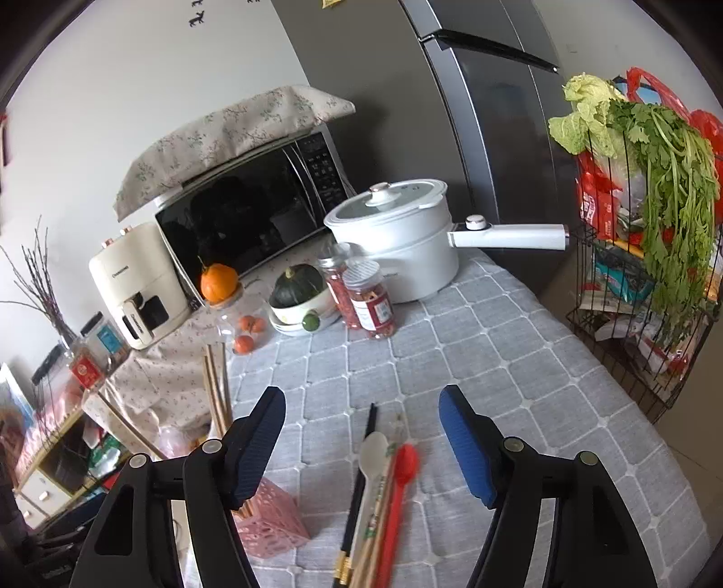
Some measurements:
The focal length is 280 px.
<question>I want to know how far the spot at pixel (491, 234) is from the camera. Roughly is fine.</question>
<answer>~40 cm</answer>
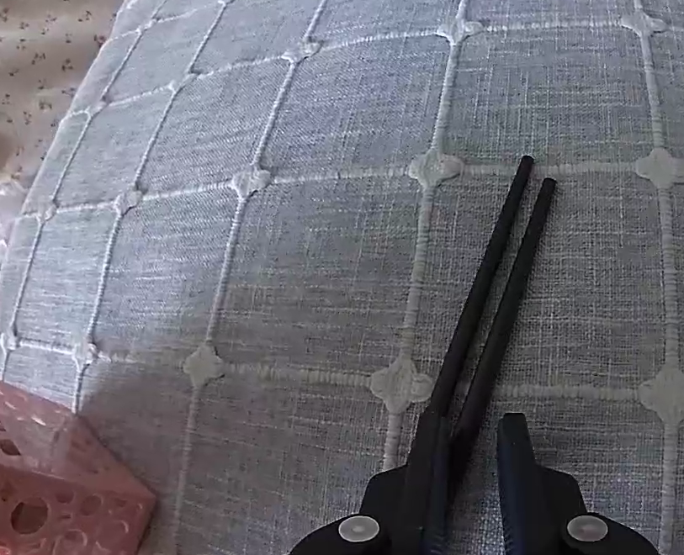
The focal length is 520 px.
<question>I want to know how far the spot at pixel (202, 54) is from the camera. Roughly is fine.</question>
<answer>~25 cm</answer>
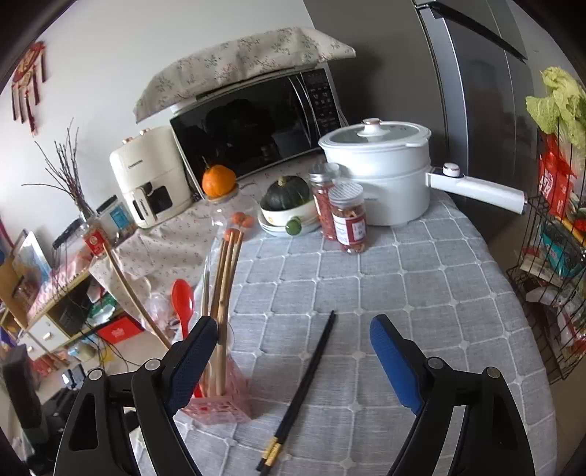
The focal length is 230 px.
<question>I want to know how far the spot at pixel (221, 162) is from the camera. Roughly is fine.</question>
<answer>~54 cm</answer>
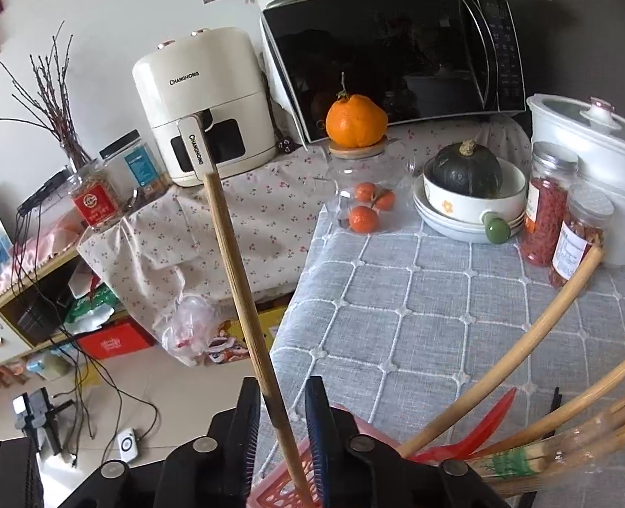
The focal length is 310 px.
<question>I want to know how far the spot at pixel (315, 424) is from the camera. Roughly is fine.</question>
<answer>~8 cm</answer>
